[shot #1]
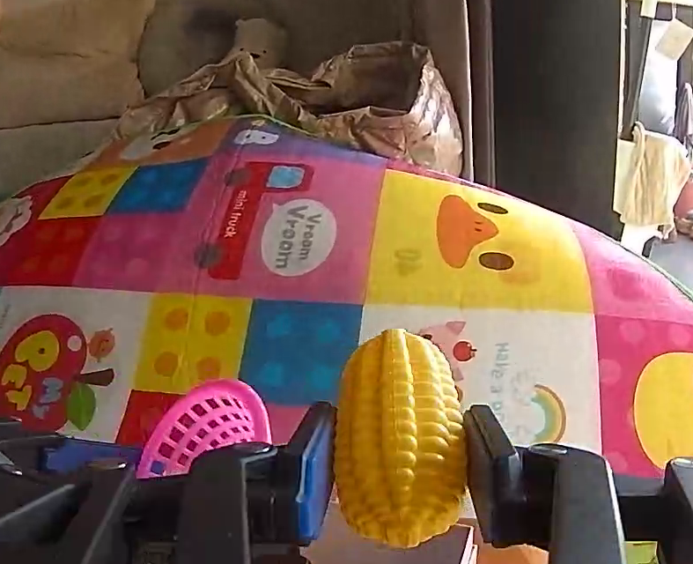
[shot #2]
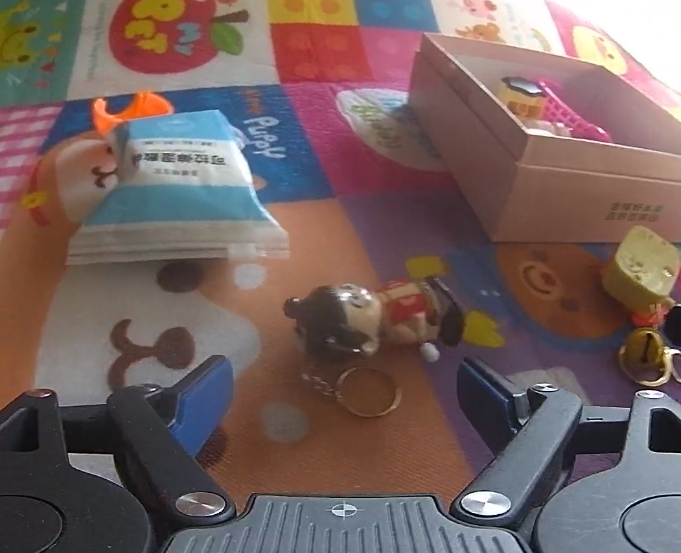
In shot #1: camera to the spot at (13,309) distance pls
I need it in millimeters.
632 millimetres.
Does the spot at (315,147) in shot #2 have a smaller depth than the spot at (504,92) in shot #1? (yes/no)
Yes.
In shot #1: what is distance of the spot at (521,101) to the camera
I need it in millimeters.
975 millimetres.
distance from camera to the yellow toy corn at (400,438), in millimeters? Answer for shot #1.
121 millimetres.
